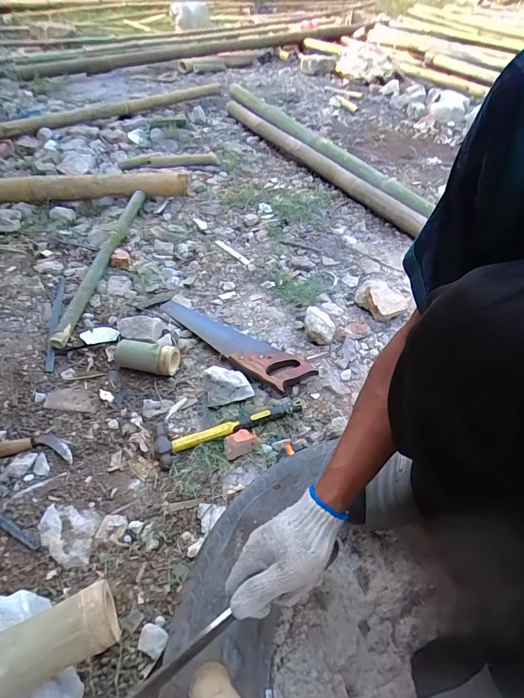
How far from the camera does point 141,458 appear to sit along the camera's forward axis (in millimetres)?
763

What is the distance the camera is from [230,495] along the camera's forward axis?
720 millimetres

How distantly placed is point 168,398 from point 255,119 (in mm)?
1824

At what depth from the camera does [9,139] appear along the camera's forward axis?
1.776 m

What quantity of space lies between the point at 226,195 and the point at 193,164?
0.964ft

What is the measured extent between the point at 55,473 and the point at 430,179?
1.766 m

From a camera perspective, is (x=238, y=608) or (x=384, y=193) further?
(x=384, y=193)

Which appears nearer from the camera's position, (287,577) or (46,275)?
(287,577)

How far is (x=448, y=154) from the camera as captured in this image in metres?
1.874

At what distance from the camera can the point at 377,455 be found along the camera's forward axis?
430 mm

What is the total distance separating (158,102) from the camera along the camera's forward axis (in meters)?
2.185

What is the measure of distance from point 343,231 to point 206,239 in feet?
1.593

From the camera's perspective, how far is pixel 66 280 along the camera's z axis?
3.561ft

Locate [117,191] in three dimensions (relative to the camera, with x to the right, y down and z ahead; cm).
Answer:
(-53.1, -57.8, 142.3)

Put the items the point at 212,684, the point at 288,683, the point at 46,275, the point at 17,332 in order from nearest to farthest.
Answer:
1. the point at 212,684
2. the point at 288,683
3. the point at 17,332
4. the point at 46,275

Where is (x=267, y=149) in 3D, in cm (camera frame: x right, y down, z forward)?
(2.7, -98.3, 190.8)

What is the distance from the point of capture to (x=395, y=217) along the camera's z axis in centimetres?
140.8

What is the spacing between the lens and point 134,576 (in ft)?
2.049

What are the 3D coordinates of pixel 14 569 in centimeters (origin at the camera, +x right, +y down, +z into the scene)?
(-39.9, 35.6, 62.2)

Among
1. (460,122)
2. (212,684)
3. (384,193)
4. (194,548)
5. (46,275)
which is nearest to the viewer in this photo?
(212,684)

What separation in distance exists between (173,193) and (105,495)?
118.3 cm

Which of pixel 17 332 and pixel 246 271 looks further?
pixel 246 271

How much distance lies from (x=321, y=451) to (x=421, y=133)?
210.9 cm
